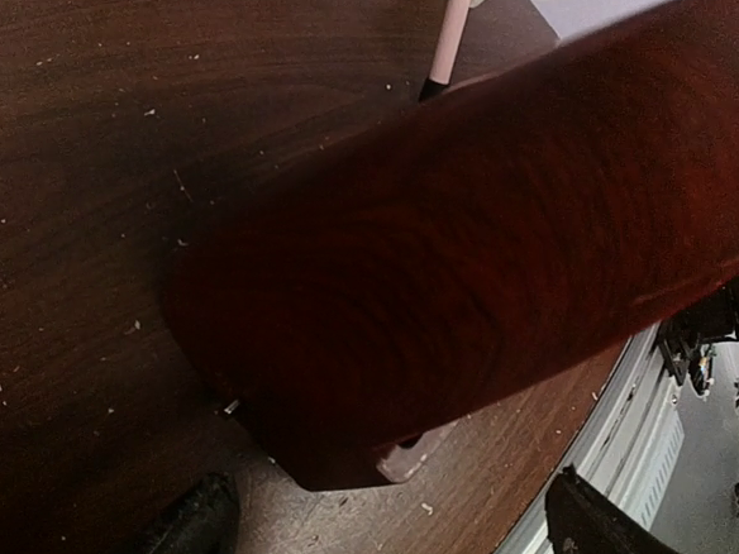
the spot at pixel (x=53, y=378)-the spot at pixel (x=287, y=524) closer to camera - the spot at pixel (x=53, y=378)
lens-to-spot at pixel (x=184, y=166) distance - 17.8 cm
the spot at pixel (x=329, y=18) observed depth - 26.7 cm
